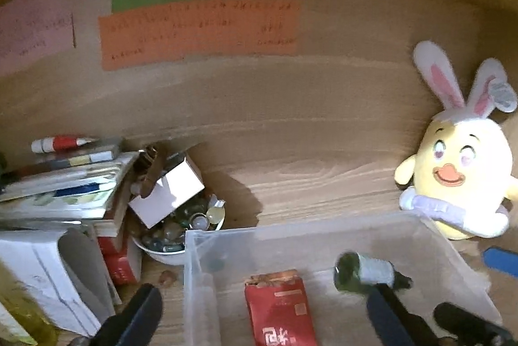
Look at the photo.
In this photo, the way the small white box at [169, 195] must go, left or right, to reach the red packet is right.
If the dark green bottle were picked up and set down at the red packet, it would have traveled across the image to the left.
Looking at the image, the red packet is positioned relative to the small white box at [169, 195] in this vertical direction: down.
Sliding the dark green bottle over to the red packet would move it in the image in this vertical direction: down.
